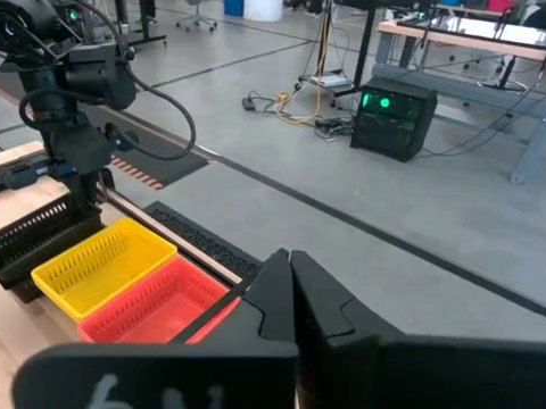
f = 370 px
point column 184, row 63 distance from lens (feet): 15
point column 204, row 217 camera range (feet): 7
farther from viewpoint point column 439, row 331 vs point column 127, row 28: point column 127, row 28
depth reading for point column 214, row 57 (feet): 16
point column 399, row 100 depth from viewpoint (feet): 9
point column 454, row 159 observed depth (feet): 10
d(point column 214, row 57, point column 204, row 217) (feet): 12
